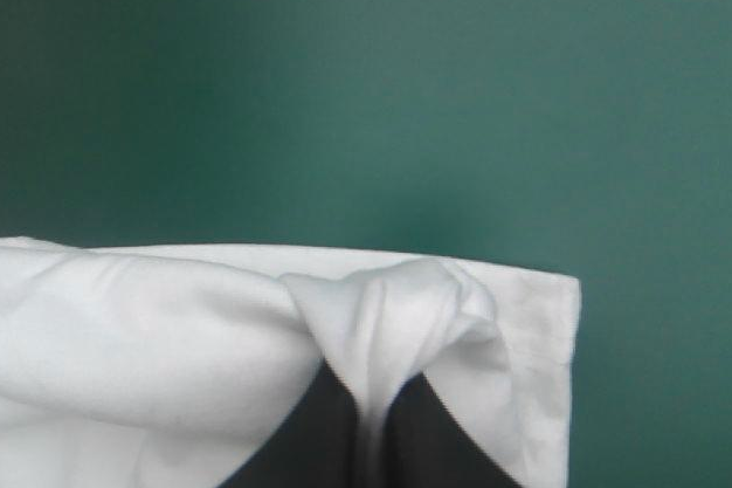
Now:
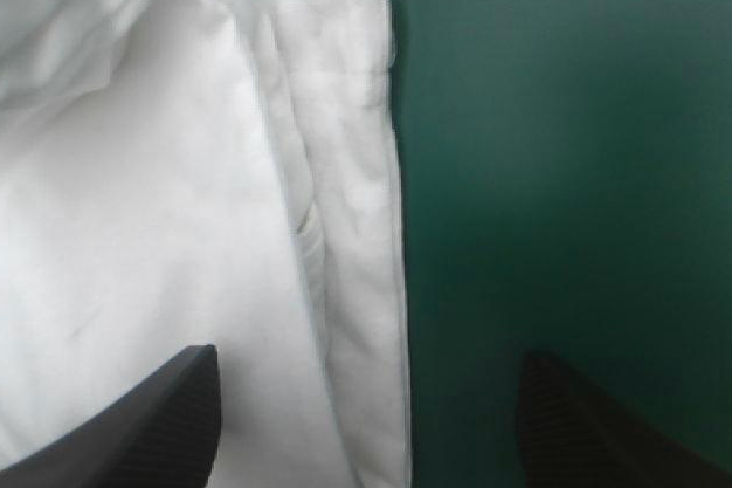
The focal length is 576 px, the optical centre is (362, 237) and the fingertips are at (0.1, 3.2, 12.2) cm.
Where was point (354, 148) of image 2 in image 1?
[544, 392]
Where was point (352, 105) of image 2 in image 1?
[551, 362]
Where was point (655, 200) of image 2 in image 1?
out of view
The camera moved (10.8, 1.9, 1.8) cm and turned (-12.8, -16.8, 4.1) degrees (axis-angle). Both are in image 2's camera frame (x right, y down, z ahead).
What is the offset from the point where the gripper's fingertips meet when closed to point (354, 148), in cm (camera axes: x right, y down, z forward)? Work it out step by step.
In image 1: (544, 392)
Lens distortion: small
Without the rotation = (544, 392) rotated by (12.8, 16.8, -4.1) degrees = (753, 251)
Parallax in x = 753 - 354 = 399 px
Pixels from centre = 753 - 362 = 391 px
Depth = (focal length · move right - pixels from centre · move ahead) / parallax = (576 · 10.8 - 391 · 1.8) / 399 = (6220.8 - 703.8) / 399 = 5517 / 399 = 13.8 cm
Right of the camera = (x - centre x) · depth / focal length = (354 - 362) · 13.8 / 576 = -0.2 cm
Down from the camera = (y - centre y) · depth / focal length = (148 - 237) · 13.8 / 576 = -2.1 cm
From the fingertips = (right, down, depth) - fingertips = (-0.2, -2.1, 13.8) - (0.1, 3.2, 12.2) = (-0.3, -5.3, 1.6) cm
If I closed now, would that point be between the fingertips? no
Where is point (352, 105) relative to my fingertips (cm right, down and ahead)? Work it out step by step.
In image 1: (551, 362)
Lens distortion: small
Without the rotation = (551, 362) rotated by (12.8, 16.8, -4.1) degrees = (763, 218)
Parallax in x = 763 - 352 = 411 px
Pixels from centre = 763 - 362 = 401 px
Depth = (focal length · move right - pixels from centre · move ahead) / parallax = (576 · 10.8 - 401 · 1.8) / 411 = (6220.8 - 721.8) / 411 = 5499 / 411 = 13.4 cm
Right of the camera = (x - centre x) · depth / focal length = (352 - 362) · 13.4 / 576 = -0.2 cm
Down from the camera = (y - centre y) · depth / focal length = (105 - 237) · 13.4 / 576 = -3.1 cm
From the fingertips = (right, down, depth) - fingertips = (-0.2, -3.1, 13.4) - (0.1, 3.2, 12.2) = (-0.3, -6.3, 1.2) cm
If I closed now, would that point be between the fingertips? no
